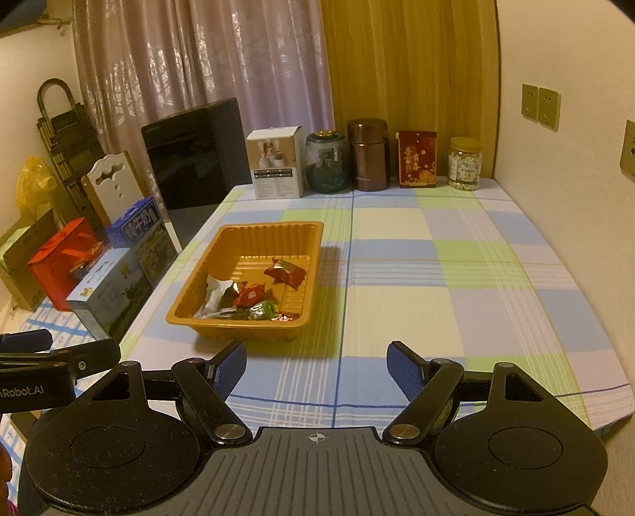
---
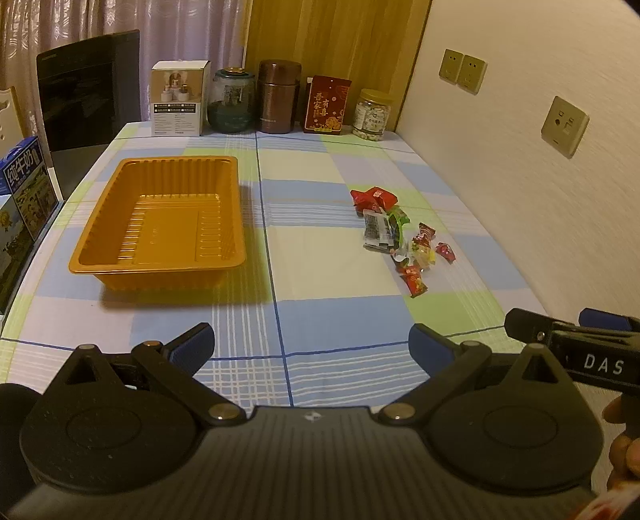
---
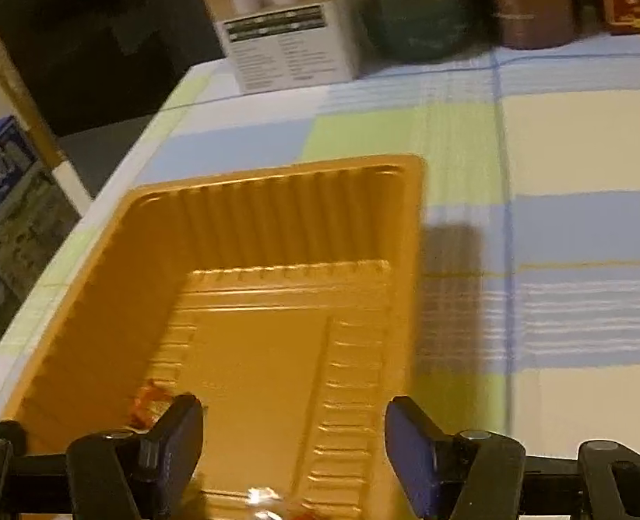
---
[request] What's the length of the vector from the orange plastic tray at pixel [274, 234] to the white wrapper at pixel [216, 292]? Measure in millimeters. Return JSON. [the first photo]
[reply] {"value_mm": 170}
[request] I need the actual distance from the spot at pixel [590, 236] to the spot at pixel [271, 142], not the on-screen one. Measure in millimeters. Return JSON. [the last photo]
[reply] {"value_mm": 311}
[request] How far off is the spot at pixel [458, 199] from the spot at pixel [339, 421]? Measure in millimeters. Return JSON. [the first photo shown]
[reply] {"value_mm": 652}
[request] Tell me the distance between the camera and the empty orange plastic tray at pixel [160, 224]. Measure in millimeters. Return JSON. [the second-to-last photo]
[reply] {"value_mm": 430}
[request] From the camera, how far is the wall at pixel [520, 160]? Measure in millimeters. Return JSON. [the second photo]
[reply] {"value_mm": 471}
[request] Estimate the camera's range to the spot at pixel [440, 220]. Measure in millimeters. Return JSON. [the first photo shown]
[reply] {"value_mm": 640}
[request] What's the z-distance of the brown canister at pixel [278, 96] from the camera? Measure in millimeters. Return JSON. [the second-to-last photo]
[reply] {"value_mm": 691}
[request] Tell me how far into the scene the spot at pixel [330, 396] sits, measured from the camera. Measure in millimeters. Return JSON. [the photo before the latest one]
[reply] {"value_mm": 286}
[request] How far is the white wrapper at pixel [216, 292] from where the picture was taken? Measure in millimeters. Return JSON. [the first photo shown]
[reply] {"value_mm": 481}
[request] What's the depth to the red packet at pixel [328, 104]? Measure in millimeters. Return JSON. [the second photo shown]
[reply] {"value_mm": 736}
